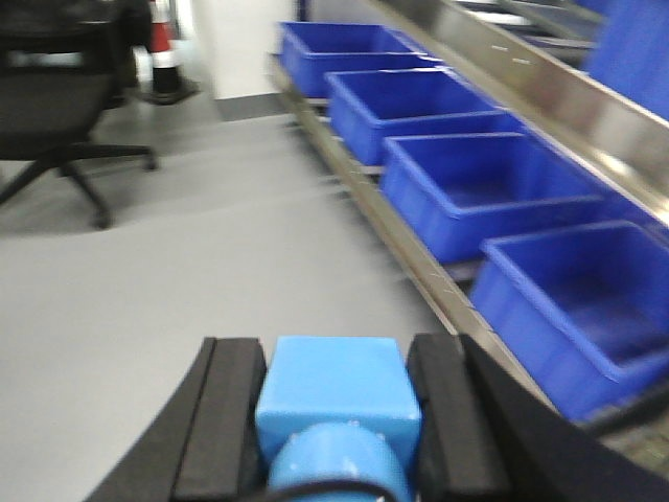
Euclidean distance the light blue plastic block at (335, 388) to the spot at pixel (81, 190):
1.9 m
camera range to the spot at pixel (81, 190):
1.8 m
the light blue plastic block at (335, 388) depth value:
0.1 m
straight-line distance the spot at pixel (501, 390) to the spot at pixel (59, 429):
1.4 m
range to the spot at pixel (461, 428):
0.1 m
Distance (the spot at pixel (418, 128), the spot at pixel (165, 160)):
1.1 m
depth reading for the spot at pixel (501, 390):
0.1 m
